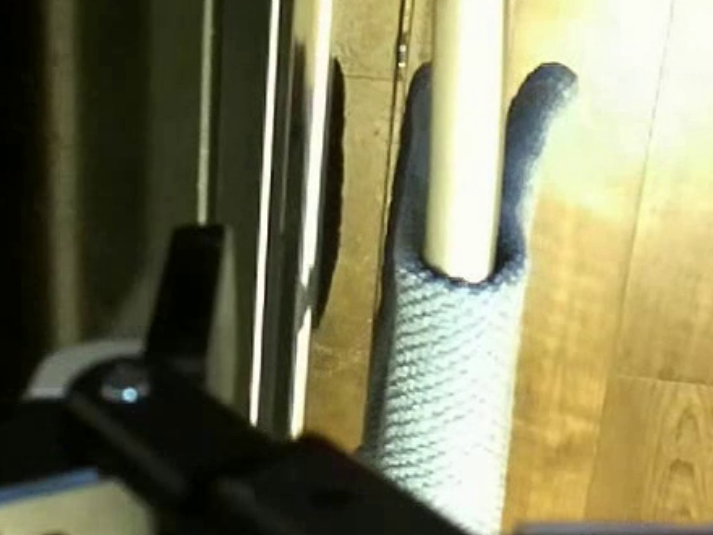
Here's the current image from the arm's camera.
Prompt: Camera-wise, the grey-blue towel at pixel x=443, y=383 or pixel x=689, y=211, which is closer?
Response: the grey-blue towel at pixel x=443, y=383

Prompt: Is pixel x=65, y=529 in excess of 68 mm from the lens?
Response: yes

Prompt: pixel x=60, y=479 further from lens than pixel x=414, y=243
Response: no

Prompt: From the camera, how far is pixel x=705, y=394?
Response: 1362 mm

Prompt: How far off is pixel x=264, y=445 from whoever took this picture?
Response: 104 mm

